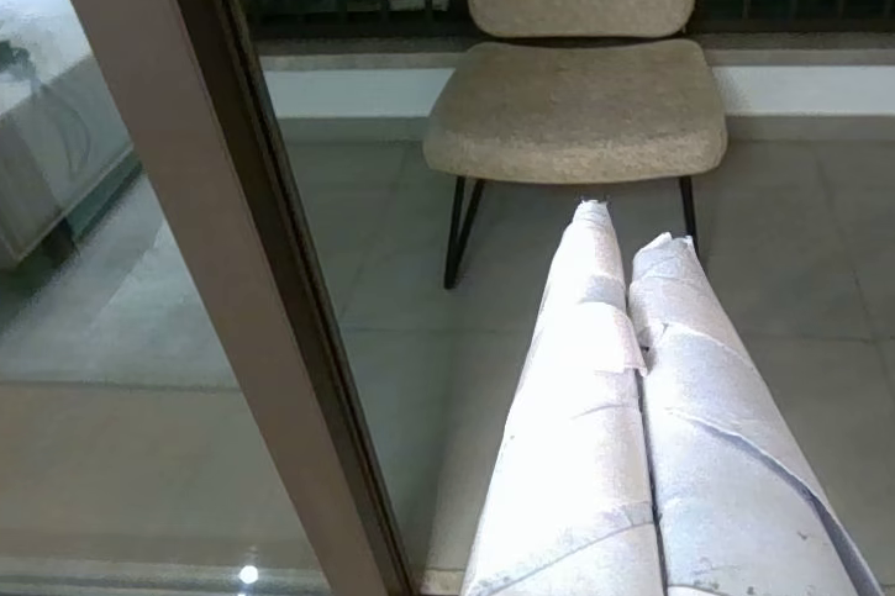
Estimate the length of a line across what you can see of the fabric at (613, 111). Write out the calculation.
True size ≈ 58.2 cm
Edges: (431, 115), (723, 109)
Apparent size = √((723 - 431)² + (115 - 109)²) = 292 px
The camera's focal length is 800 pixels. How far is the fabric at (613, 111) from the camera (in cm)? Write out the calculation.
Depth = focal length × true size / apparent size = 800 × 58.2 / 292 = 159.5 cm
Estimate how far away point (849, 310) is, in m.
1.686
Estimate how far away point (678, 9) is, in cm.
179.6
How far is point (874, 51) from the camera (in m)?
2.003
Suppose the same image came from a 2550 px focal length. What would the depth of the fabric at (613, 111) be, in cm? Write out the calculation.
Depth = focal length × true size / apparent size = 2550 × 58.2 / 292 = 508.3 cm
